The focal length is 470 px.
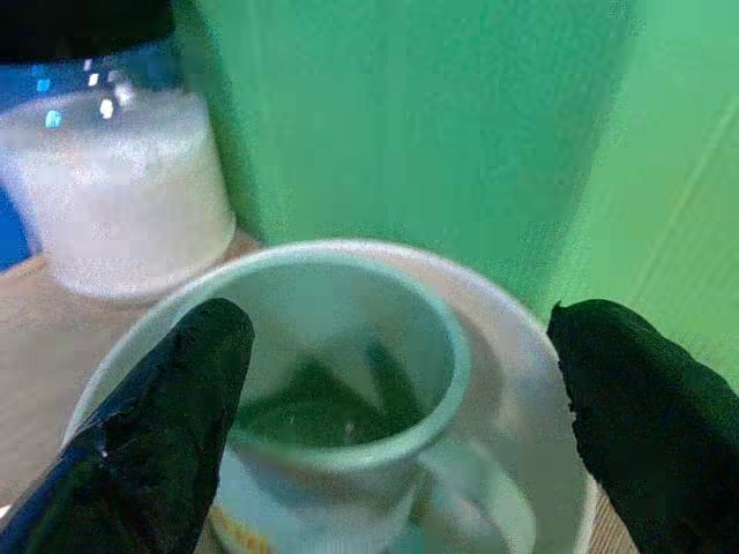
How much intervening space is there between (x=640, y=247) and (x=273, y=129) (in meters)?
0.173

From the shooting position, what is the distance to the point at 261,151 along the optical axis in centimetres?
25.2

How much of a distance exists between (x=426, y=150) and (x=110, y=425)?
14.8cm

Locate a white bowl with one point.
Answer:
[508, 381]

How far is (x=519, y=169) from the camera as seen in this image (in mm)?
162

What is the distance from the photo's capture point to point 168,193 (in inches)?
9.72

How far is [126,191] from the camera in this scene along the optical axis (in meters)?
0.229

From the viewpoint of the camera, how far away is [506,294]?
7.28 inches

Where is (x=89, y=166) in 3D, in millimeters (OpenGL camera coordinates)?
(-131, 49, -217)

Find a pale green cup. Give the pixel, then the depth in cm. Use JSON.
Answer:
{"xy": [346, 381], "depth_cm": 20.2}

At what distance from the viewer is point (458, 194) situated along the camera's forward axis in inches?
7.11

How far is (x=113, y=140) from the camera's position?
22.1cm

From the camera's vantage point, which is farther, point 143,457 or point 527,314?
point 527,314

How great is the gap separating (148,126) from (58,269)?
8.8 cm

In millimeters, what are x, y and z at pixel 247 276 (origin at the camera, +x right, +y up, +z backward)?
(-44, -1, -169)

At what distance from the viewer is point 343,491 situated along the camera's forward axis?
125mm

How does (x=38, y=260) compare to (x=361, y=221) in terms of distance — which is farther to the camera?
(x=38, y=260)

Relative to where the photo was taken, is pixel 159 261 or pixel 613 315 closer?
pixel 613 315

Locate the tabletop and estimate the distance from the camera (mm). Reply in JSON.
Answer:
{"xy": [35, 346], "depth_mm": 261}
